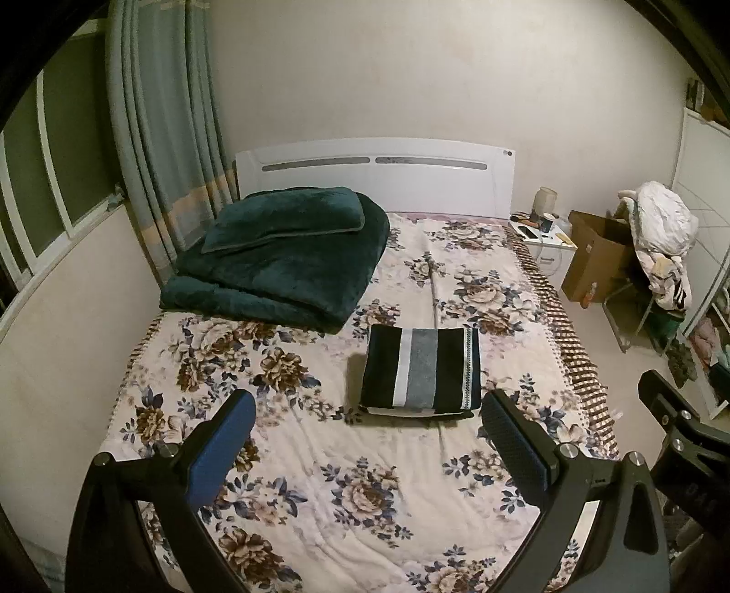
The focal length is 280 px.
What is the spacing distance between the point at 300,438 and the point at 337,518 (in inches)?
9.11

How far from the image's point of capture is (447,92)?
1.207 meters

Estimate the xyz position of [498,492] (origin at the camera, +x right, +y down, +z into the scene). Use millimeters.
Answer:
(319, 443, 511)

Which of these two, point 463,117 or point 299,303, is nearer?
point 299,303

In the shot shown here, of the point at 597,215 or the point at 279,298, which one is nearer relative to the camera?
the point at 279,298

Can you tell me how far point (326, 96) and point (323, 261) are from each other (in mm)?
1138

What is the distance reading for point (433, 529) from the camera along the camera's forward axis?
18.32 inches

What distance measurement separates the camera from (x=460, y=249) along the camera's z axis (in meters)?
1.303

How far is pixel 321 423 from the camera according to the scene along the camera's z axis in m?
0.682

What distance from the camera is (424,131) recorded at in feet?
4.563

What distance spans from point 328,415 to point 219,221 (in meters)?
0.942

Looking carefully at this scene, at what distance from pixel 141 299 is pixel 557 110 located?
2.648 m

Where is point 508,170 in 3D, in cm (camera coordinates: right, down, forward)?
(89.6, -87.8, 144.5)

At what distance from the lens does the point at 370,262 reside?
108.6 cm

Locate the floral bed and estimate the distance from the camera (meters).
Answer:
[320, 479], 0.567 meters

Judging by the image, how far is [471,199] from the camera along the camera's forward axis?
5.168 feet

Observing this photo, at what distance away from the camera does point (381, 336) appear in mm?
710

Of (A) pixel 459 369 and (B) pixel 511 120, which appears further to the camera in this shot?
(B) pixel 511 120
